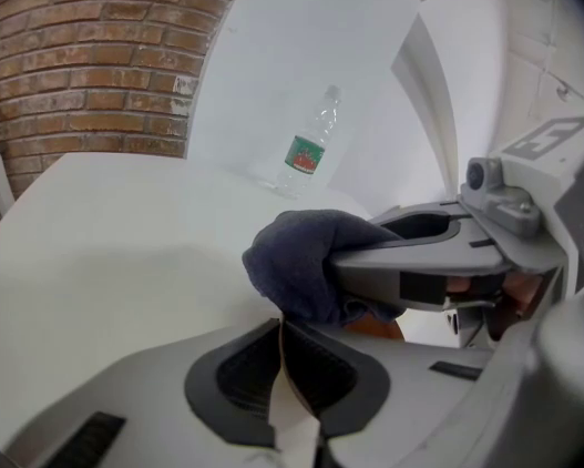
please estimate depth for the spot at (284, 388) I'd estimate 0.099 metres.
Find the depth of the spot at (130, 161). Somewhere near 0.193 metres.
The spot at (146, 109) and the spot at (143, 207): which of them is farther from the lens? I'd go with the spot at (146, 109).
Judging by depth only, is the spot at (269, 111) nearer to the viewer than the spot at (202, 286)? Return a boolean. false
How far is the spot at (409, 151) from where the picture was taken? 0.942 metres, roughly.
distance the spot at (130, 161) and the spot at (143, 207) ~0.142 metres
